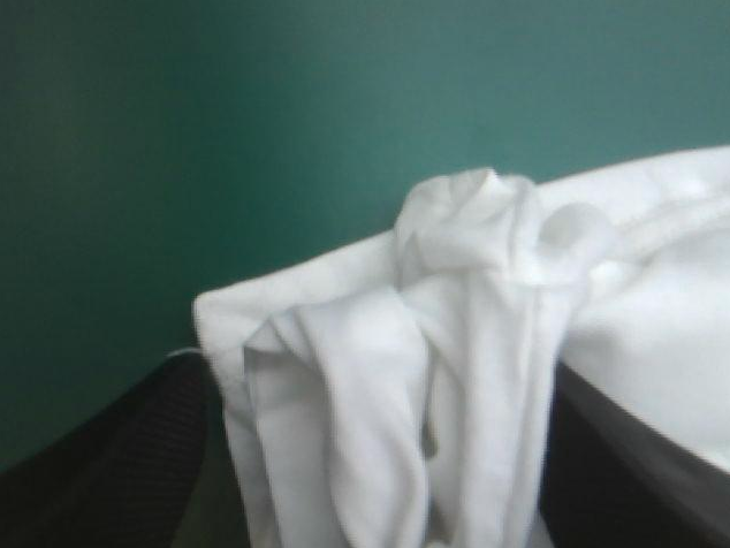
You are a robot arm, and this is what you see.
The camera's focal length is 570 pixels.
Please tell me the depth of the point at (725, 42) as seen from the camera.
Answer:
144 mm
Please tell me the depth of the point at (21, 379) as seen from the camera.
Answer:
147 mm
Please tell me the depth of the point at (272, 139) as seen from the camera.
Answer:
148 mm
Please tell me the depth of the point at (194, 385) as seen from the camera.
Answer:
112 mm
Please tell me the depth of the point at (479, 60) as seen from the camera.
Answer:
146 mm
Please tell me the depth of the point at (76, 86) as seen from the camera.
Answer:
151 mm
